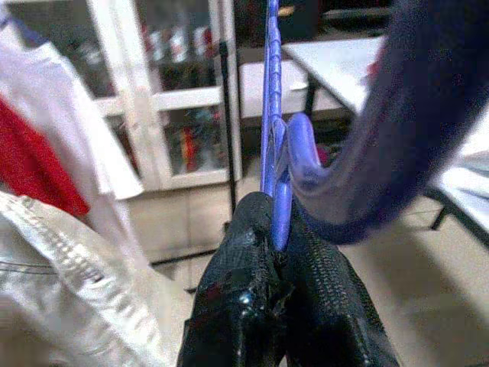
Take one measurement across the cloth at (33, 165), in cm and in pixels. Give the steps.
Real span ≈ 10.6 cm
Edge pixels: (11, 189), (50, 148)
Span in the image = √((50 − 11)² + (189 − 148)²) = 57 px
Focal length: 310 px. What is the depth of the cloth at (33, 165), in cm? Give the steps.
Distance from the camera = focal length × real span ÷ span in the image = 310 × 10.6 ÷ 57 = 57.6 cm
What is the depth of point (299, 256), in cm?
6.5
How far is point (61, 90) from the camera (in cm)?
55.2
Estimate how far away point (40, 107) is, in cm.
59.9
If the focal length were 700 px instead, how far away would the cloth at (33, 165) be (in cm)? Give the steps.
Distance from the camera = focal length × real span ÷ span in the image = 700 × 10.6 ÷ 57 = 130.2 cm
